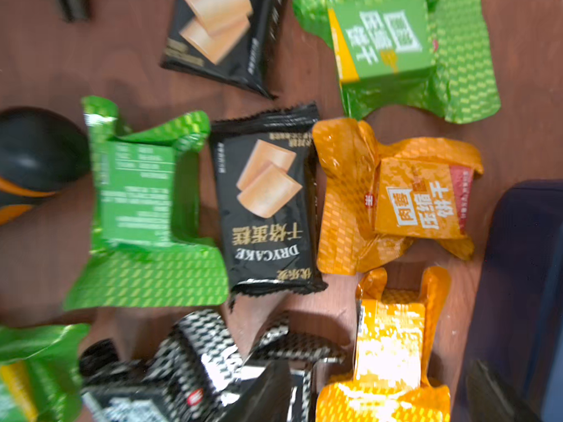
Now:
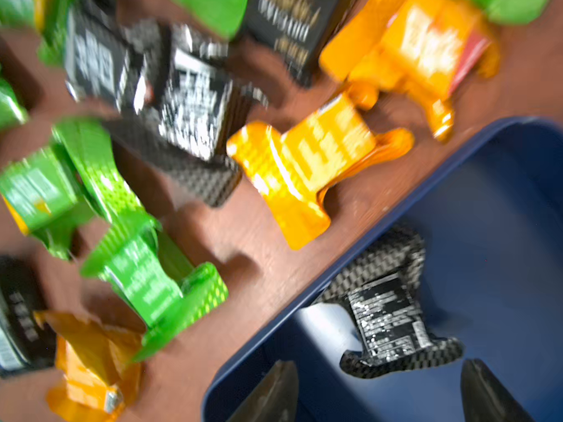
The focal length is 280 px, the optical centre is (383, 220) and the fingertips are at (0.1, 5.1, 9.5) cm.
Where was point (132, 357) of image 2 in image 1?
out of view
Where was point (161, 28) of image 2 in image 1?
[179, 341]
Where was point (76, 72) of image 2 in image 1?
out of view
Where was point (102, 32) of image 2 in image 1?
[130, 390]
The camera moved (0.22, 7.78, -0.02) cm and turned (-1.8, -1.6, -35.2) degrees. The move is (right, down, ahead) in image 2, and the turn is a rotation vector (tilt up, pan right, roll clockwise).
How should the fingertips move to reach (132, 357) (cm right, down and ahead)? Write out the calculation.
Match in image 1: out of view, so can't triangulate
Estimated depth ≈ 16.1 cm
Right of the camera ≈ -14.5 cm
Down from the camera ≈ 7.4 cm
Offset = (right, down, depth) - fingertips = (-14.5, 7.4, 16.1) - (0.1, 5.1, 9.5) = (-14.6, 2.3, 6.6) cm
Between the fingers? no
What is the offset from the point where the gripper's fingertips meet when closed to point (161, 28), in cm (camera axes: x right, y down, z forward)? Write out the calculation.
Match in image 1: (179, 341)
Lens distortion: small, but non-square pixels can throw off triangulation
Estimated depth ≈ 14.4 cm
Right of the camera ≈ -11.5 cm
Down from the camera ≈ -9.3 cm
Offset = (right, down, depth) - fingertips = (-11.5, -9.3, 14.4) - (0.1, 5.1, 9.5) = (-11.6, -14.4, 4.9) cm
Between the fingers? no
